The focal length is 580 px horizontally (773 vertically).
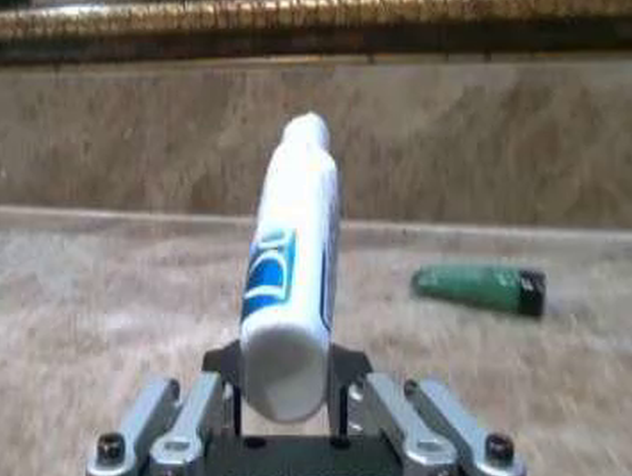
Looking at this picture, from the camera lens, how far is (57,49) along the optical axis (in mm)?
603

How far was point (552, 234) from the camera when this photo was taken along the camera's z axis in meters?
0.580

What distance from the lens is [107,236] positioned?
1.972 feet

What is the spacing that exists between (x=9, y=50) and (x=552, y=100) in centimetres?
56.9

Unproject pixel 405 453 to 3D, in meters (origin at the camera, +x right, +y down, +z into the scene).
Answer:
(0.019, 0.035, 0.133)

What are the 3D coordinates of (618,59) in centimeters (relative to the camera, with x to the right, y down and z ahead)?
(26.8, -12.0, 53.8)

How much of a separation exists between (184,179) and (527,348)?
1.207 feet

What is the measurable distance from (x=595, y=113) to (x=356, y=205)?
227mm

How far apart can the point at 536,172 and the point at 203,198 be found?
33.6 cm

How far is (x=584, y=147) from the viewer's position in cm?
56.0

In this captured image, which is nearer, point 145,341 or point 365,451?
point 365,451

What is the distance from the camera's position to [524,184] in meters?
0.576

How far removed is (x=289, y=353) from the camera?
189mm

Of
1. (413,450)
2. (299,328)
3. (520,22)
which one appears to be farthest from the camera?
(520,22)

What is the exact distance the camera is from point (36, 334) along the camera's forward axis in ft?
1.466

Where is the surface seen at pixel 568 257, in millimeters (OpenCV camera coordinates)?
(223, 12, 544)

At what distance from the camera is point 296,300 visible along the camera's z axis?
0.193 m

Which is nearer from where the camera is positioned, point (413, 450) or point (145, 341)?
point (413, 450)

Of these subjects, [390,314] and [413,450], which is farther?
[390,314]

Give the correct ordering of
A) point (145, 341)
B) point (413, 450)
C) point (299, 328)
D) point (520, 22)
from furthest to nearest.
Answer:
1. point (520, 22)
2. point (145, 341)
3. point (299, 328)
4. point (413, 450)

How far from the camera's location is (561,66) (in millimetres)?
545

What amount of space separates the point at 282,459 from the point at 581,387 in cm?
31.4

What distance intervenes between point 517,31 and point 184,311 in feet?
1.153
